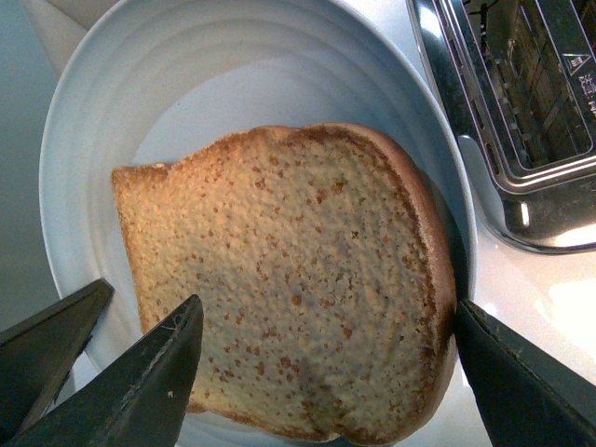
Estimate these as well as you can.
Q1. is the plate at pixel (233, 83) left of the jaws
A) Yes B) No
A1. A

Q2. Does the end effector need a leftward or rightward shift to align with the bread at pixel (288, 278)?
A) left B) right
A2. A

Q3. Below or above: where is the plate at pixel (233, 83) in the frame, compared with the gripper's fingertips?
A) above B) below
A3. A

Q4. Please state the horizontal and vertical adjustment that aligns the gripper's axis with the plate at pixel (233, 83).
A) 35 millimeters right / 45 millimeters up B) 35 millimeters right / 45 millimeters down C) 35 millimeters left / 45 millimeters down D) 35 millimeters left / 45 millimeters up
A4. D

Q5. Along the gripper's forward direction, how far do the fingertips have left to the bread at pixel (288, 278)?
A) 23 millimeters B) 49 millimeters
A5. A

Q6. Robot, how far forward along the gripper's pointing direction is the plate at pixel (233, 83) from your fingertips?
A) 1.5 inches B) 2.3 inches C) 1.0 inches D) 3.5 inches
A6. D

